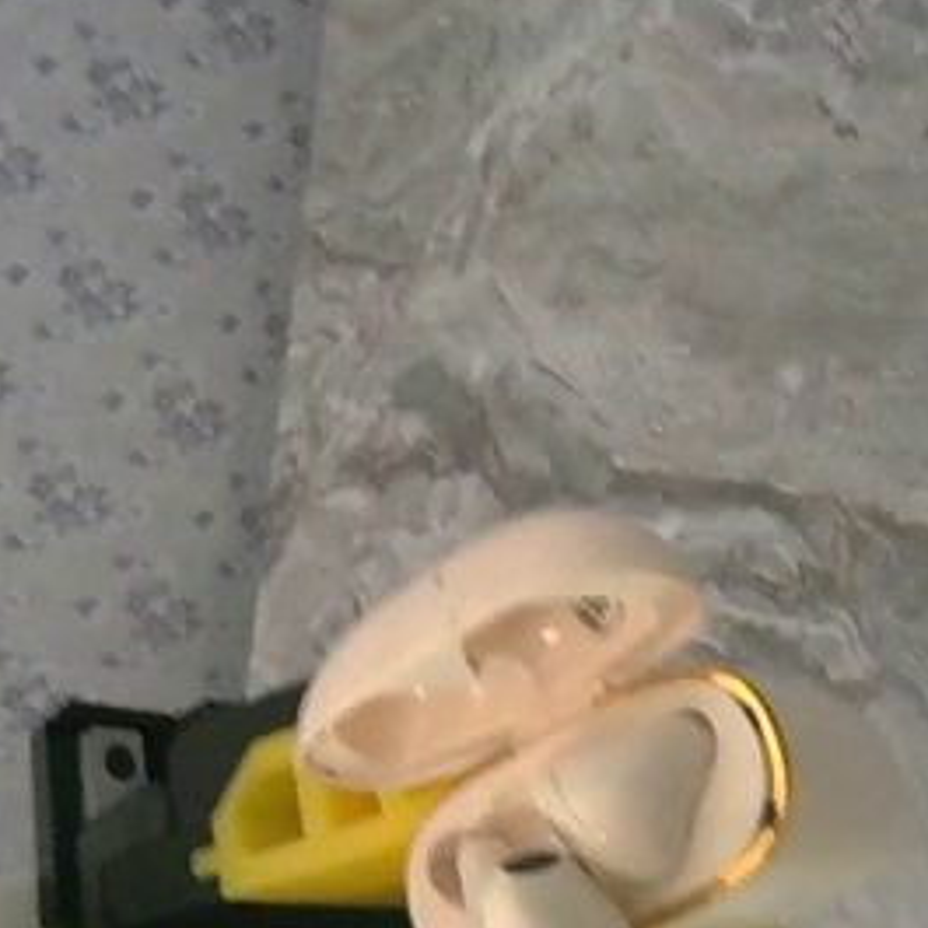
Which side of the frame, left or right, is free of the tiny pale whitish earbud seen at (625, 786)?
left
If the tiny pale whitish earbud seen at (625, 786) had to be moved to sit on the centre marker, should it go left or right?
left
